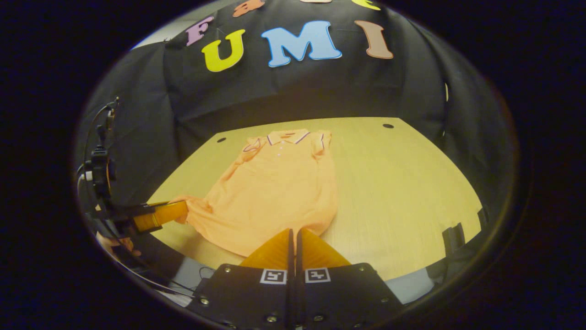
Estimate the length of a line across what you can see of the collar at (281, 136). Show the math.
Physical size ≈ 15.3 cm
Edge pixels: (267, 138), (305, 135)
Apparent size = √((305 − 267)² + (138 − 135)²) = 38 px
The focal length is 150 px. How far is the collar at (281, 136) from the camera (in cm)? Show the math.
Depth = focal length × physical size ÷ apparent size = 150 × 15.3 ÷ 38 = 60.4 cm
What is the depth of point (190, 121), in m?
0.744
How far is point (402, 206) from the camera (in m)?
0.238
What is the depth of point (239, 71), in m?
0.552
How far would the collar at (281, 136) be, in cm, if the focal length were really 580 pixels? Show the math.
Depth = focal length × physical size ÷ apparent size = 580 × 15.3 ÷ 38 = 233.5 cm
